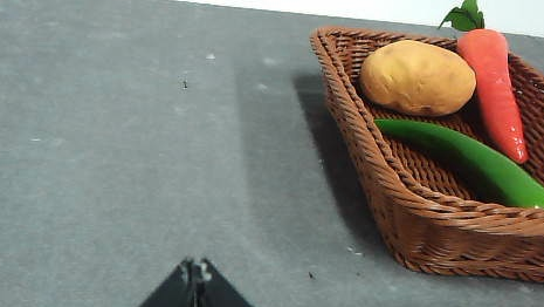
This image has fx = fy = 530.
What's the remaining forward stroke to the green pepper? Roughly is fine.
0.21 m

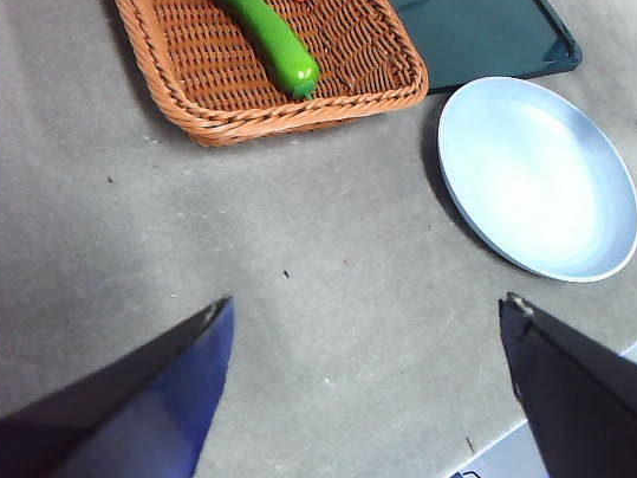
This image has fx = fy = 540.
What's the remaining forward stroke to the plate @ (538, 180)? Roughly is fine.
0.34 m

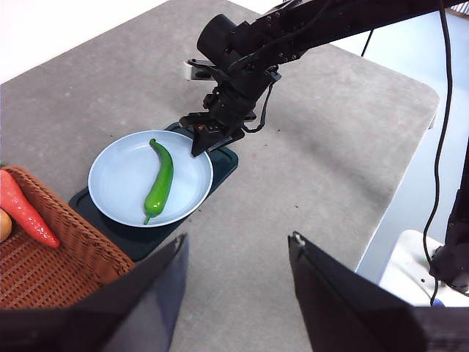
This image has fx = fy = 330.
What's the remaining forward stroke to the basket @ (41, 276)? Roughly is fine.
0.27 m

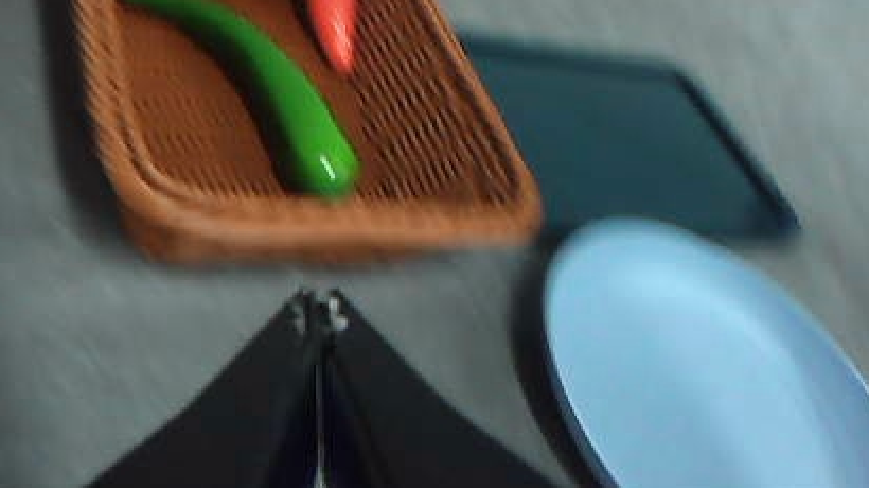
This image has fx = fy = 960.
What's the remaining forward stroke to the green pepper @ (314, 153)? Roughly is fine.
0.26 m

